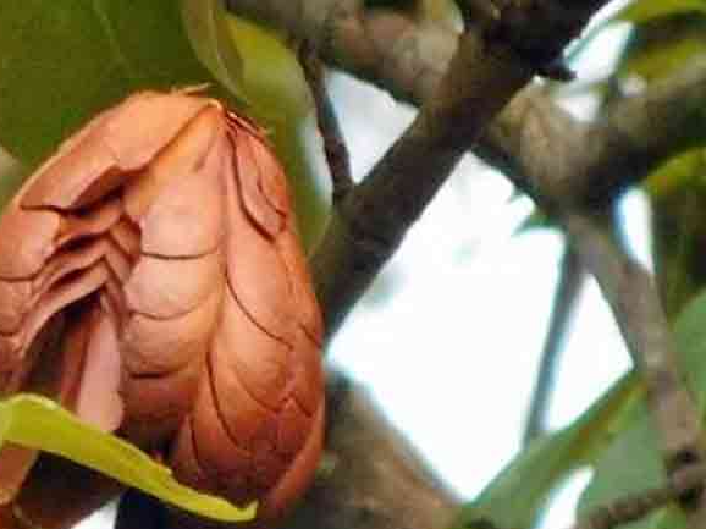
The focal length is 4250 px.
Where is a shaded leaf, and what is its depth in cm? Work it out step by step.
Position in the image: (109, 456)
Edge pixels: (9, 404), (248, 519)
Size in pixels = √((248 - 9)² + (519 - 404)²) = 265 px
Actual size ≈ 6.2 cm
Depth = focal length · actual size / size in pixels = 4250 · 6.2 / 265 = 99.4 cm
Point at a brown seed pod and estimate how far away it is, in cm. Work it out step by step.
Position in the image: (152, 302)
Edge pixels: (45, 163), (294, 500)
Size in pixels = √((294 - 45)² + (500 - 163)²) = 419 px
Actual size ≈ 10.5 cm
Depth = focal length · actual size / size in pixels = 4250 · 10.5 / 419 = 106.5 cm
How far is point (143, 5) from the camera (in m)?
1.304
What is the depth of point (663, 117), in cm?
139.4
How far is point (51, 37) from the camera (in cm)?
131.6
